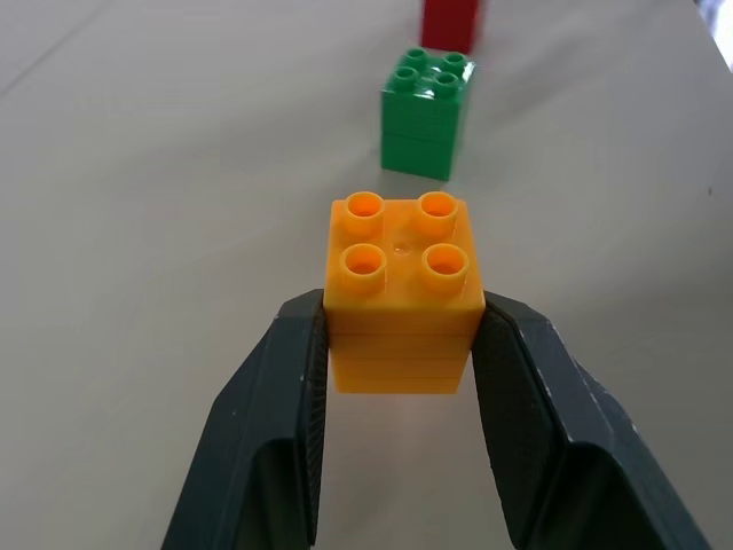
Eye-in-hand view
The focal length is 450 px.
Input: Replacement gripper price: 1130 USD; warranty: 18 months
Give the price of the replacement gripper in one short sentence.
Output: The replacement gripper costs 1130 USD.
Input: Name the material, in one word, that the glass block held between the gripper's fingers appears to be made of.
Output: Plastic
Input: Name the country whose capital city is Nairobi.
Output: Kenya
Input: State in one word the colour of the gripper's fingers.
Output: Black
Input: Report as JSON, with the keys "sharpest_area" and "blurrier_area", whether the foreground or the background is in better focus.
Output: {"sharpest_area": "foreground", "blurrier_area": "background"}
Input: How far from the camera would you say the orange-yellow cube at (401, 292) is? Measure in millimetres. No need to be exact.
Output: 91
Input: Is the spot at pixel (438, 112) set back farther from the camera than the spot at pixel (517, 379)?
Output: Yes
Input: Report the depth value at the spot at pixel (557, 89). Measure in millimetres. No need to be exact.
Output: 240
